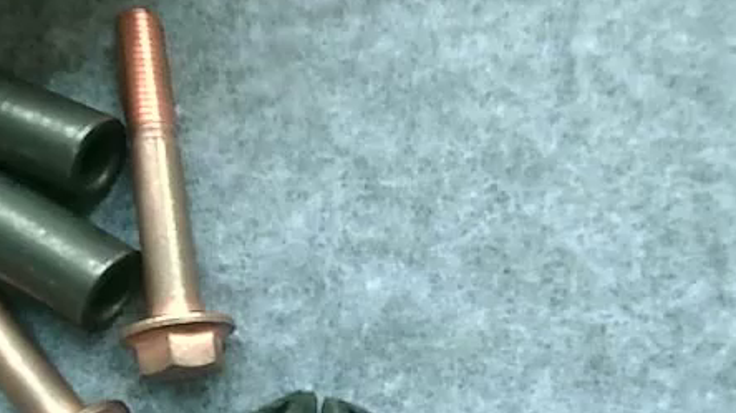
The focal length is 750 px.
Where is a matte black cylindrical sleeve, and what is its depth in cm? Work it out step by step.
Position in the image: (43, 249)
Edge pixels: (15, 286), (61, 207)
Size in pixels = sqrt((61 - 15)^2 + (286 - 207)^2) = 91 px
Physical size ≈ 1.6 cm
Distance from the camera = focal length * physical size / size in pixels = 750 * 1.6 / 91 = 13.2 cm
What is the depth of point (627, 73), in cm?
14.4
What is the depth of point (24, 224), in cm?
13.4
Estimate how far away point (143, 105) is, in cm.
14.4
